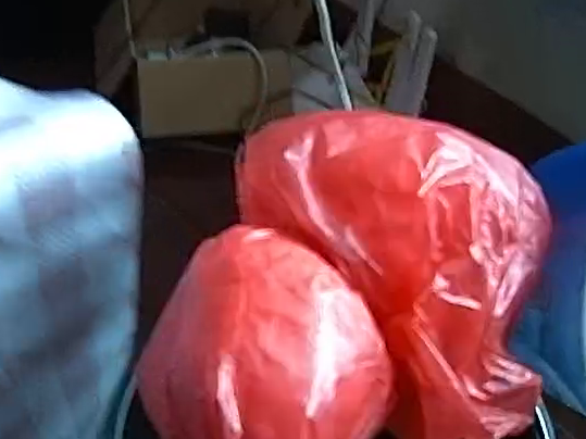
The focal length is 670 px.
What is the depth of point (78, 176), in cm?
15.6
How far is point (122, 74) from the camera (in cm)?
78.2
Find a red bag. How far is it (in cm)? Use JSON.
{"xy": [435, 224], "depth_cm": 10.8}
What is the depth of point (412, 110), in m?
0.818
